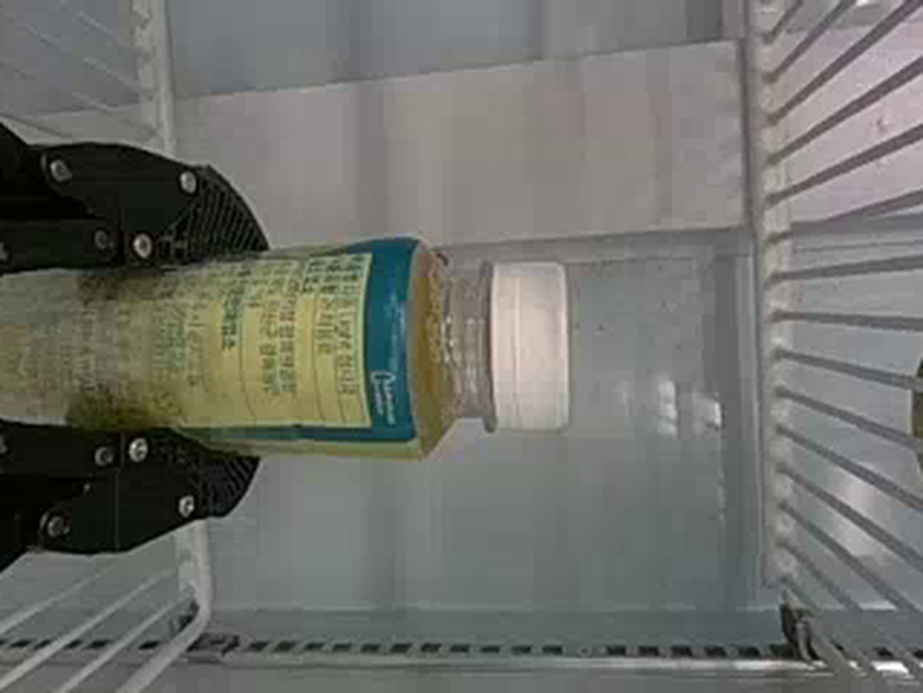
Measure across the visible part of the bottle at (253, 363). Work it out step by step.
True size ≈ 4.7 cm
Edge pixels: (253, 258), (253, 451)
Apparent size = 451 - 258 = 193 px
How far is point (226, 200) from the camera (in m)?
0.169
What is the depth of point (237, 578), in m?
0.327
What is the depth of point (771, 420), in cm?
27.8
